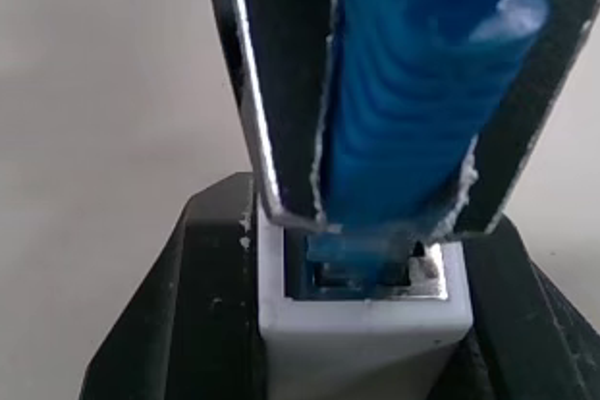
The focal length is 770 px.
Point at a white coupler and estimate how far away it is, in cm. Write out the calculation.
Pixel: (359, 323)
Edge pixels: (259, 326), (471, 326)
Size in the image = 471 - 259 = 212 px
Physical size ≈ 1.9 cm
Depth = focal length · physical size / size in the image = 770 · 1.9 / 212 = 6.9 cm
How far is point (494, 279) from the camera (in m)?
0.071
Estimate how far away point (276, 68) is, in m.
0.057
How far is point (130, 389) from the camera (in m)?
0.062
